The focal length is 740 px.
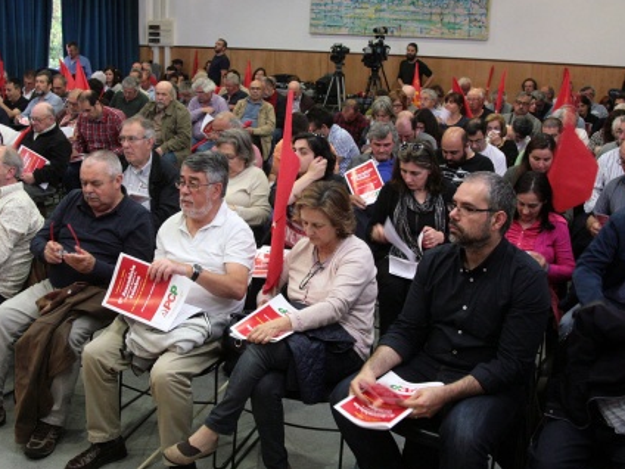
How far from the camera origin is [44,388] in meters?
3.05

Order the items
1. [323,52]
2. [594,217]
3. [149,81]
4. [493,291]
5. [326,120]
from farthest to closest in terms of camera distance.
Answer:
[323,52] → [149,81] → [326,120] → [594,217] → [493,291]

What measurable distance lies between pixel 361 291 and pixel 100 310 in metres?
1.12

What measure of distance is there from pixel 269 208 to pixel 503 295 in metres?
2.16

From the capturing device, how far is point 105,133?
6.01 meters

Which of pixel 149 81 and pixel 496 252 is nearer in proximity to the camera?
pixel 496 252

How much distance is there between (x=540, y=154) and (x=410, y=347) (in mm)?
1833

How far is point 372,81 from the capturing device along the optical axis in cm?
1134

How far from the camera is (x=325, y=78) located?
1124cm

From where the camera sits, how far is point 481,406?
2331 millimetres

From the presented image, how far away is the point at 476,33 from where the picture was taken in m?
12.2

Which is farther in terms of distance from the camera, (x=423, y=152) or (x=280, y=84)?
(x=280, y=84)

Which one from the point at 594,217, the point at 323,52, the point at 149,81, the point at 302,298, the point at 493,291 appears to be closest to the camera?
the point at 493,291

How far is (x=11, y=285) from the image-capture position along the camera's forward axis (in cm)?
343

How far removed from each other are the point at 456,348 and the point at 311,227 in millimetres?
707

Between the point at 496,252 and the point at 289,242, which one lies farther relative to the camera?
the point at 289,242

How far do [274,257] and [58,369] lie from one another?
1.00 meters

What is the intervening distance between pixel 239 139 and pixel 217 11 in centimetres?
1070

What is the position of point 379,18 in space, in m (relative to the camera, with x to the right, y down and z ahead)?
(1.17, -3.76, 12.78)

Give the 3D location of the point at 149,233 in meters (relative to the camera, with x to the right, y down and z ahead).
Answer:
(-0.72, 0.00, 3.24)

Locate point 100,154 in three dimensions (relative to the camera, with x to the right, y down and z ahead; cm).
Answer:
(-91, -35, 316)

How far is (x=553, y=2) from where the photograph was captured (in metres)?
11.7

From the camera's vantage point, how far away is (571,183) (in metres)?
3.39
